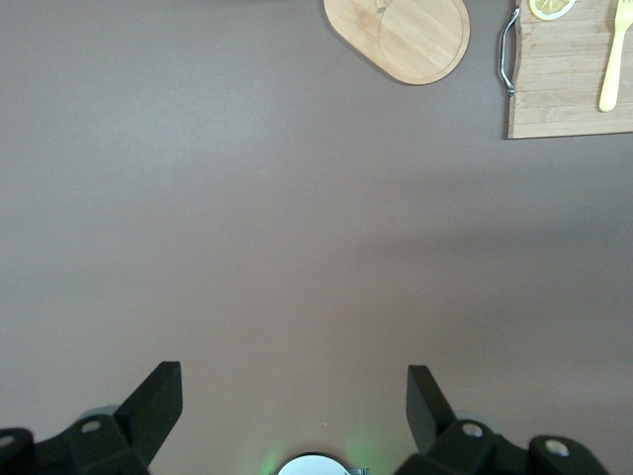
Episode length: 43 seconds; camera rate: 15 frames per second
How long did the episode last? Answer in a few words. 43 seconds
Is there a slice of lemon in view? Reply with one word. Yes
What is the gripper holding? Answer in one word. Nothing
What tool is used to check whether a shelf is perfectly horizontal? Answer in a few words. A spirit level
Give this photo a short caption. Gripper above a mostly bare grey surface
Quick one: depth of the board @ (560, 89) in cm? approx. 54.6 centimeters
